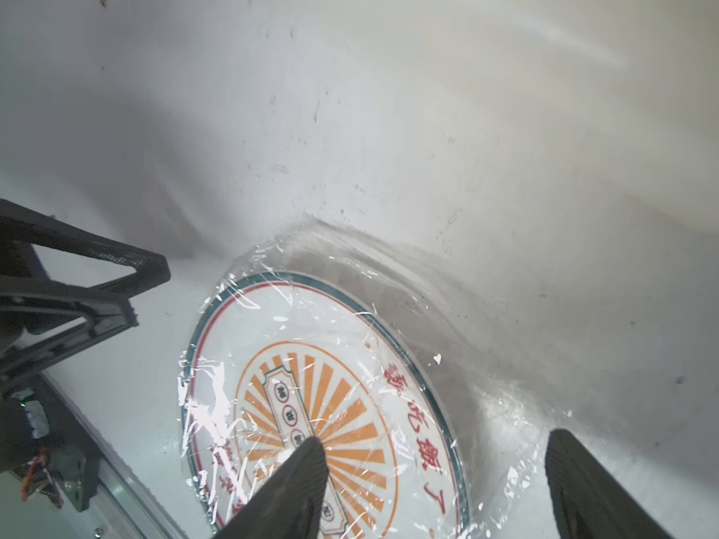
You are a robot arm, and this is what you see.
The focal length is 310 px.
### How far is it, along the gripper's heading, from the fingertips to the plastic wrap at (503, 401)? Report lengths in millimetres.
27 mm

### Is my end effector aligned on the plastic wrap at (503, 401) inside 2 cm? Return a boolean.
false

